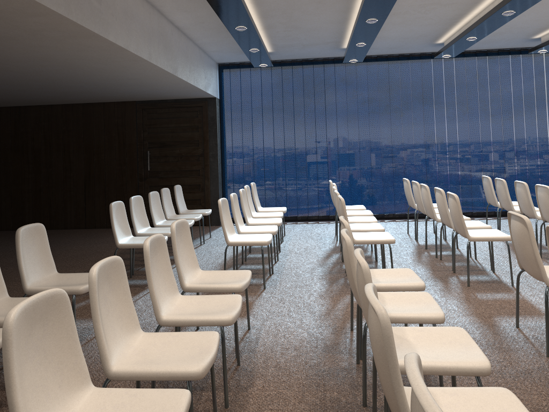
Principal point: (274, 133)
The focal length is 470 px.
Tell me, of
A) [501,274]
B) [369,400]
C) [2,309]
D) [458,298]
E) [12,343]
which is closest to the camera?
[12,343]

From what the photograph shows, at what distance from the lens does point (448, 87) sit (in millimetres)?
8900

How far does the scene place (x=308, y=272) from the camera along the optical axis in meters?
5.33

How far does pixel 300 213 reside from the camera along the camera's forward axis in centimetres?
905

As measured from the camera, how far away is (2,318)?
9.01 ft

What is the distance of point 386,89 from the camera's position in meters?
9.02

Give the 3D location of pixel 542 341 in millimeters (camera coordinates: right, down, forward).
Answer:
(1867, 1451, 3270)

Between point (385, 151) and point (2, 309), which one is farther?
point (385, 151)

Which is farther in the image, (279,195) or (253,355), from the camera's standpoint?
(279,195)

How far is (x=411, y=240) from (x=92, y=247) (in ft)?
15.9

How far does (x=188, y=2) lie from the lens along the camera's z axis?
17.9ft

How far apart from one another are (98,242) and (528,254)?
647 cm

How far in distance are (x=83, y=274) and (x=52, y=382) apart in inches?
82.8

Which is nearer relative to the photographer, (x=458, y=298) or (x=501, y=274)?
(x=458, y=298)

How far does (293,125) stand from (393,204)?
242 cm

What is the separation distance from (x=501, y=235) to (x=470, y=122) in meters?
4.52

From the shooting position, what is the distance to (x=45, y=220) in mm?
9222

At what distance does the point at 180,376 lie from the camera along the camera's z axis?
201 centimetres

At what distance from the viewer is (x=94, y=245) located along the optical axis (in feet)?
24.2

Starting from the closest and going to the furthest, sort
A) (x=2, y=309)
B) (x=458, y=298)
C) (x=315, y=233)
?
(x=2, y=309) → (x=458, y=298) → (x=315, y=233)

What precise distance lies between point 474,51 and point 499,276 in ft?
17.1

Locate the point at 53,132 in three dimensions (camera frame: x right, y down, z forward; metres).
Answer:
(-4.36, -0.02, 9.27)

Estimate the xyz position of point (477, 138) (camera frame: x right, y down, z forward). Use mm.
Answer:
(3831, 99, 8847)
